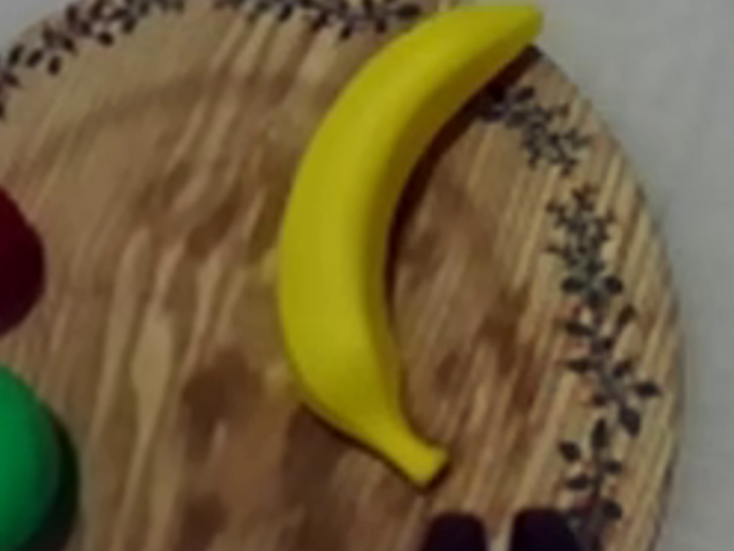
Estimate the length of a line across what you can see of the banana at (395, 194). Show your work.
Real span: about 14.2 cm
Opposite edges: (344, 432), (434, 15)
Apparent span = sqrt((434 - 344)^2 + (432 - 15)^2) = 427 px
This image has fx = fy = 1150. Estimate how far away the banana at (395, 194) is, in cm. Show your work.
Depth = focal length * real span / apparent span = 1150 * 14.2 / 427 = 38.2 cm
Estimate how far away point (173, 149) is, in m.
0.422
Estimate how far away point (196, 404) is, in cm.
38.7
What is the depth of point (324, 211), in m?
0.358
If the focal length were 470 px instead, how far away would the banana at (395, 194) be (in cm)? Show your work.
Depth = focal length * real span / apparent span = 470 * 14.2 / 427 = 15.6 cm
